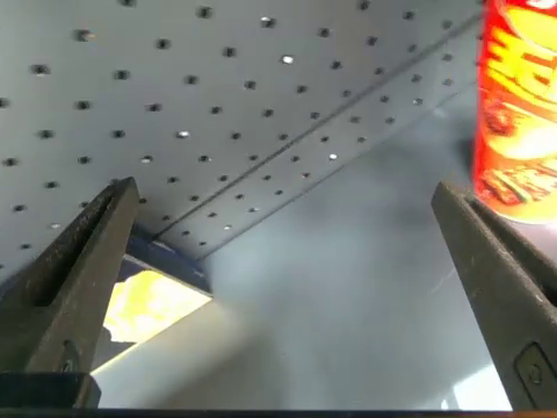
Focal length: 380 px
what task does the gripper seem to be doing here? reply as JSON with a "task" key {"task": "picking or placing a product on a shelf"}
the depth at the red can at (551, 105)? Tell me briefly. Approximately 15.6 centimetres.
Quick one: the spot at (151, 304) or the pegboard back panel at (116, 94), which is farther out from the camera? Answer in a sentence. The spot at (151, 304) is more distant.
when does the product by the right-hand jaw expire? Can't tell, no expiry date is readable in this photo.
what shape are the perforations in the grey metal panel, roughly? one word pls Square
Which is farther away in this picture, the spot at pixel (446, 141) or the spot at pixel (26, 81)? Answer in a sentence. That would be the spot at pixel (446, 141).
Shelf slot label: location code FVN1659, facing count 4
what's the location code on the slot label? The location code is FVN1659.
